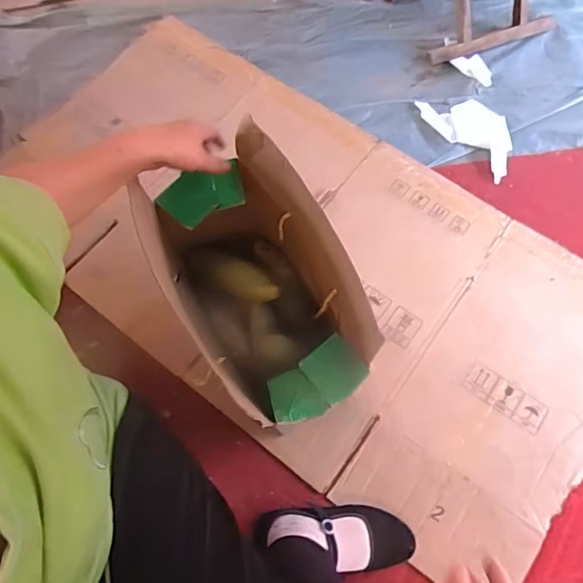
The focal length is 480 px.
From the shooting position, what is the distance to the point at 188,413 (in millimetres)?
840

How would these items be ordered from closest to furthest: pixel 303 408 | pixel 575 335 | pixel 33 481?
pixel 33 481, pixel 303 408, pixel 575 335

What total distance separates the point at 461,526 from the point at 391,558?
12.3 cm

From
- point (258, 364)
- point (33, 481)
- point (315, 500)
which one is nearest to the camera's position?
point (33, 481)

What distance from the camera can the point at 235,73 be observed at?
1.12 meters

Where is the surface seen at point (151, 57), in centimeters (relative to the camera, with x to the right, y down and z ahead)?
(-33.1, -55.3, 114.2)

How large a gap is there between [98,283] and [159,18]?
687mm

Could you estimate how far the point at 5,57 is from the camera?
1.17m

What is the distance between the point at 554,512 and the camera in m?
0.76

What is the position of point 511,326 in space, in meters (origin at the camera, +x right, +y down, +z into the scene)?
(0.399, 0.063, 0.878)

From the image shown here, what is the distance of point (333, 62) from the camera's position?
1.12m

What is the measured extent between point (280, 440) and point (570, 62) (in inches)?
41.89

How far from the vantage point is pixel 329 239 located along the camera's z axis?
61.1cm

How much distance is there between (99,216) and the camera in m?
0.95

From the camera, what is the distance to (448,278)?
0.91m

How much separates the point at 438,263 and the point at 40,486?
2.584ft

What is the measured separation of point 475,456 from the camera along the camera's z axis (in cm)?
79.7

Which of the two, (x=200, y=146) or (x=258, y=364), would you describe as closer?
(x=200, y=146)

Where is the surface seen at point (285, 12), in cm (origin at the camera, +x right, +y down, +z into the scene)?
(-1.5, -68.1, 118.3)

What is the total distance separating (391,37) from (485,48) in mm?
218

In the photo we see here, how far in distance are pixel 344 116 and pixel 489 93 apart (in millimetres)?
334

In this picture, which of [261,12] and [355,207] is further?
[261,12]

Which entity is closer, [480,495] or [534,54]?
[480,495]
